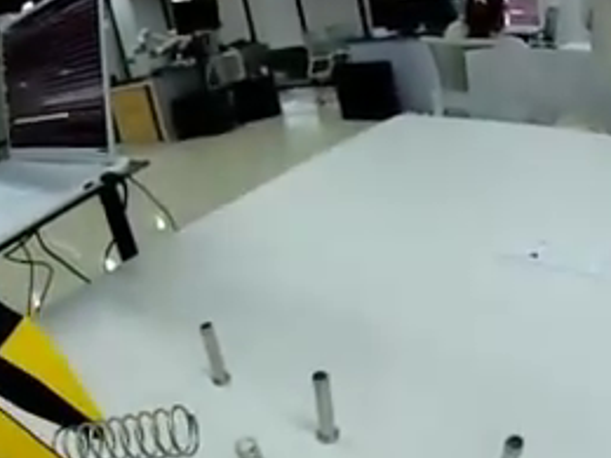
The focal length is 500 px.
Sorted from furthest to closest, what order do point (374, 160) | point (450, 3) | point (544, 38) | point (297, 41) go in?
1. point (297, 41)
2. point (450, 3)
3. point (544, 38)
4. point (374, 160)

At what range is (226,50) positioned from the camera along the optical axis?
209.43 inches

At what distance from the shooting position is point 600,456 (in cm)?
27.5

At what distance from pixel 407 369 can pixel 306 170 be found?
0.581 m

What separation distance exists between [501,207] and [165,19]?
597.6 centimetres

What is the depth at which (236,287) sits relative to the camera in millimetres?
558

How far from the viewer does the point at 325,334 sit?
45.3cm

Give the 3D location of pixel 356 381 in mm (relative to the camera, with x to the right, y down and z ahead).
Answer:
(43, 121, 387)

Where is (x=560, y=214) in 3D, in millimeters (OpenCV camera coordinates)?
(350, -28, 617)

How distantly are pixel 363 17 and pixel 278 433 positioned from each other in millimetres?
5910

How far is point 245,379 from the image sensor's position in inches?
16.06

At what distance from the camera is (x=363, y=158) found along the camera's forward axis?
95.1 centimetres

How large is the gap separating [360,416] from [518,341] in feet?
0.528

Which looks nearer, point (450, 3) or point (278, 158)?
point (278, 158)

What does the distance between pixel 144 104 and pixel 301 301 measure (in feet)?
16.398

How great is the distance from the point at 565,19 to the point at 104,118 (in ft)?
16.583

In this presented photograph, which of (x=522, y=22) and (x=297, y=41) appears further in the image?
(x=297, y=41)

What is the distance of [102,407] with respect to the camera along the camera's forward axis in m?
0.388

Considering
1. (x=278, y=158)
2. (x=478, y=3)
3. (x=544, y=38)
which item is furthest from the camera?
(x=278, y=158)

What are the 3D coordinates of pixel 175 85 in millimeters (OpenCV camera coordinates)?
(-1327, -1556, 5042)

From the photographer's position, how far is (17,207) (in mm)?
522

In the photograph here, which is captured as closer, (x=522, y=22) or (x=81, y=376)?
(x=81, y=376)

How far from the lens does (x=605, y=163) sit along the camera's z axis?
78.4cm
